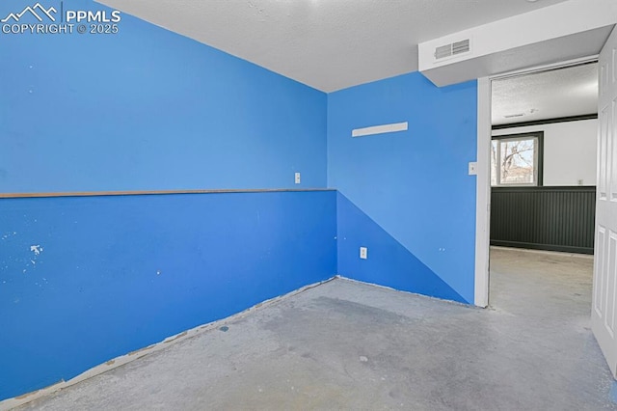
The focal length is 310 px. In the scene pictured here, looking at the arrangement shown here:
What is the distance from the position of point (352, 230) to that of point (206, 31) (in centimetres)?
244

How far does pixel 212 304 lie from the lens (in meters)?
2.52

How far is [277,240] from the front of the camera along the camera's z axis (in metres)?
3.07

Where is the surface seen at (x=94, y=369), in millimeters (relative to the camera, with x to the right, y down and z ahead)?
(-1278, 984, 1876)

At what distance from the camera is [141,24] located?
2080mm

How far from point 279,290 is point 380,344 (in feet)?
4.04

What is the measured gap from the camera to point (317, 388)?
1723mm

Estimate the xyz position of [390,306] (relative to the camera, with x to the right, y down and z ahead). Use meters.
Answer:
(0.77, 0.94, 2.91)

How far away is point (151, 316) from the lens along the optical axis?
2.14 metres

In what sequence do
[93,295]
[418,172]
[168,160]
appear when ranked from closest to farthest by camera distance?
[93,295]
[168,160]
[418,172]

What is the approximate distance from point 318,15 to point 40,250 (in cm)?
215

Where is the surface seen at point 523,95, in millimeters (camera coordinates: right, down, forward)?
(2771, -1407, 4031)

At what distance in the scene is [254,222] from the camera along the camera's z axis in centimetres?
283

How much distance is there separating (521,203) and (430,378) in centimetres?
484

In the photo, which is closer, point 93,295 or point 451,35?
point 93,295

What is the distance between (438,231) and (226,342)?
2151 millimetres

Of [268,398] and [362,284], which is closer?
[268,398]

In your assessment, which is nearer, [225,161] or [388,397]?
[388,397]

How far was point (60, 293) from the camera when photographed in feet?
5.74

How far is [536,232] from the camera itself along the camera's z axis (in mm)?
5301

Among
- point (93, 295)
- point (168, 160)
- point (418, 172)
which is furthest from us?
point (418, 172)

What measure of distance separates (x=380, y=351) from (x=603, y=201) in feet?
5.87

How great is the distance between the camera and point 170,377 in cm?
184
